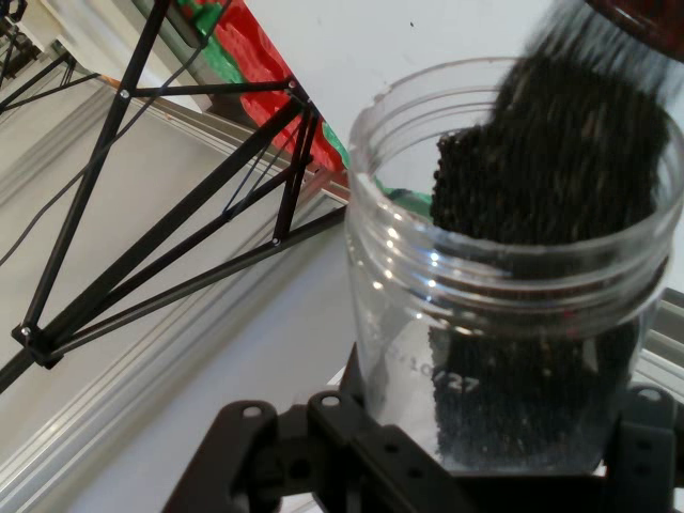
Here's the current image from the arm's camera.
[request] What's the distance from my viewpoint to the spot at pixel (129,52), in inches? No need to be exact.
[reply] 55 inches.
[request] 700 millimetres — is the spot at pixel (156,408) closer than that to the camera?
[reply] No.
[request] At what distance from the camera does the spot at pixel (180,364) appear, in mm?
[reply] 988 millimetres.
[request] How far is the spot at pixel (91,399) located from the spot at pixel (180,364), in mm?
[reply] 135 millimetres.
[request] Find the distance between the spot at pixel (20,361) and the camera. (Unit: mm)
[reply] 698 millimetres.
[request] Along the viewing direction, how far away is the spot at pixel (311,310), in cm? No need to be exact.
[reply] 94 centimetres.
